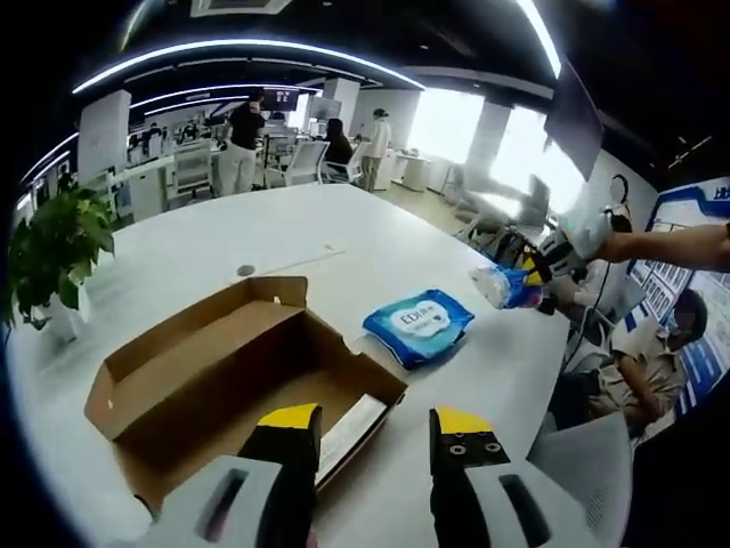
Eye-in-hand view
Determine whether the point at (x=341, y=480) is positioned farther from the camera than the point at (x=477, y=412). No
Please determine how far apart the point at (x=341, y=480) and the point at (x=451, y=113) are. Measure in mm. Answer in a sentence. Measured in 3D, the distance from the point at (x=341, y=480) to the point at (x=451, y=113) is 5097 millimeters.
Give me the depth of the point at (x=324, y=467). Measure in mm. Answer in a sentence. The distance between the camera and the point at (x=324, y=467) comes out to 166 millimeters.
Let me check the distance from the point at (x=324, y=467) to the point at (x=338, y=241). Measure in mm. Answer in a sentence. The point at (x=338, y=241) lies at a distance from the point at (x=324, y=467) of about 535 millimeters.
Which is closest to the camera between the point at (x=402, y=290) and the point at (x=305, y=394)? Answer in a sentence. When the point at (x=402, y=290) and the point at (x=305, y=394) are compared by distance to the camera, the closer is the point at (x=305, y=394).
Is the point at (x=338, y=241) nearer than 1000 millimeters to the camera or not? Yes
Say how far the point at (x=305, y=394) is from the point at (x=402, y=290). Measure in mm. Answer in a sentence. As the crow flies, the point at (x=305, y=394) to the point at (x=402, y=290) is 298 millimeters.
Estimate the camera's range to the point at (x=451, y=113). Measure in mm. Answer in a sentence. The z-distance from the camera to the point at (x=451, y=113) is 3425 millimeters.
